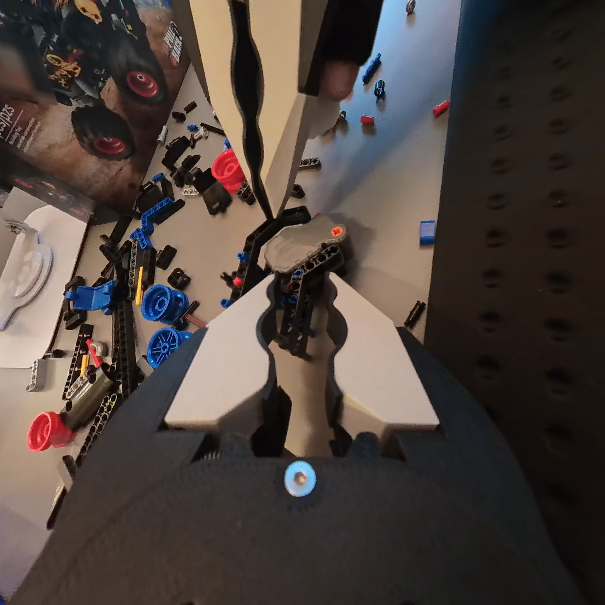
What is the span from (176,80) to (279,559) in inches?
17.86

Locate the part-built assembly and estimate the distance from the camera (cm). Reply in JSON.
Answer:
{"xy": [301, 245], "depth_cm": 14.9}

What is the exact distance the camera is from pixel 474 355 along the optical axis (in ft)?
0.39

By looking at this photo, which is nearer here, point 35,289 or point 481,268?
point 481,268

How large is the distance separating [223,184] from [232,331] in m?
0.19

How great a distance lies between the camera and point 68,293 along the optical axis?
0.24 m

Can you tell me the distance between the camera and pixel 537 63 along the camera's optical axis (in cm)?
14.3

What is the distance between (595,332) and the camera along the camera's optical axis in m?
0.10

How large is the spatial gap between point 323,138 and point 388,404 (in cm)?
22.1

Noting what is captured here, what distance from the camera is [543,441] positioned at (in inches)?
3.95

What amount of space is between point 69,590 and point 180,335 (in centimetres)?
16.5

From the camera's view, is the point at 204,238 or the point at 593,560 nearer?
the point at 593,560

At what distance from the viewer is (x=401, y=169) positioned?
0.18 metres

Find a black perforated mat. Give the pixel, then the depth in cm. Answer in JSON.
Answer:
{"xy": [524, 295], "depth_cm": 11.6}

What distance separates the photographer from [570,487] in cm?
9.4

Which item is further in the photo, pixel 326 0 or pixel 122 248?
pixel 122 248

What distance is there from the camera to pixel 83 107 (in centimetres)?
24.0

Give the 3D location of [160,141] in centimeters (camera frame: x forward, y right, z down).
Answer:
(30.1, -16.8, -19.1)

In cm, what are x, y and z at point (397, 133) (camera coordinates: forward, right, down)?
(18.9, 7.0, -12.6)
